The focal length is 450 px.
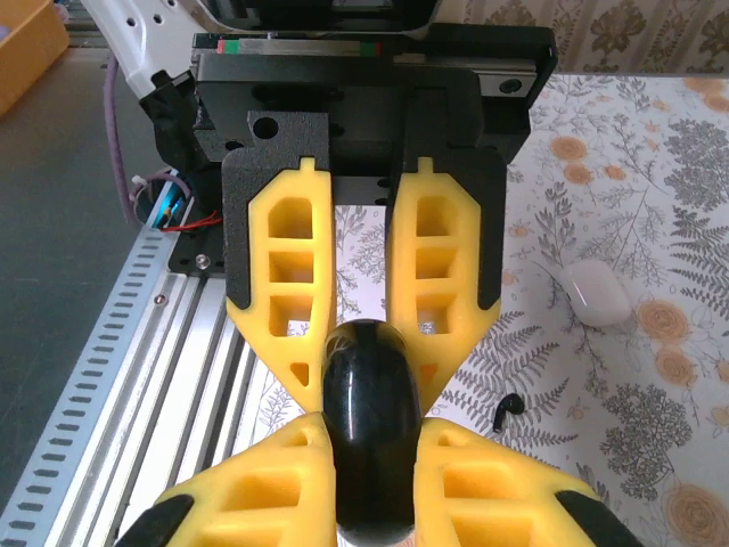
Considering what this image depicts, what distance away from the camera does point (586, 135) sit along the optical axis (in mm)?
500

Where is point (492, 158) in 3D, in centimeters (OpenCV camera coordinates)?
(3.0, -2.8, 10.7)

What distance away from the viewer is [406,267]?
0.108 metres

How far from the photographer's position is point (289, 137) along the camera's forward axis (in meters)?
0.107

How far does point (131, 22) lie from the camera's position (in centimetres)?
31.2

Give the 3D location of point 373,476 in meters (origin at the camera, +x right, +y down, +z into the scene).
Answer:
(0.001, 0.037, 0.080)

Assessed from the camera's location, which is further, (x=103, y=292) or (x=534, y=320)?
(x=103, y=292)

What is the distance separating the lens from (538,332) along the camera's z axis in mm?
367

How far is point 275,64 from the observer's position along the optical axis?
0.106 metres

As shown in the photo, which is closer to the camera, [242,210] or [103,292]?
[242,210]

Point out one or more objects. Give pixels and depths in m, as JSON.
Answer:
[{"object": "flower-patterned table", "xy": [672, 137], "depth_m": 0.491}]

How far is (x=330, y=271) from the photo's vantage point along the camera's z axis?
108mm

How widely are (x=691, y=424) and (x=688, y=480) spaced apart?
0.041 meters

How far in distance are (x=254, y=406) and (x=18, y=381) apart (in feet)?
0.671

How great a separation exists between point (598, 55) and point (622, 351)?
0.476 m

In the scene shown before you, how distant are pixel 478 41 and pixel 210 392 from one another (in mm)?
325

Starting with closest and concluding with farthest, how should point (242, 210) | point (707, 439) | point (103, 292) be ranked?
point (242, 210) < point (707, 439) < point (103, 292)

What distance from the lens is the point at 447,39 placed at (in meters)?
0.114
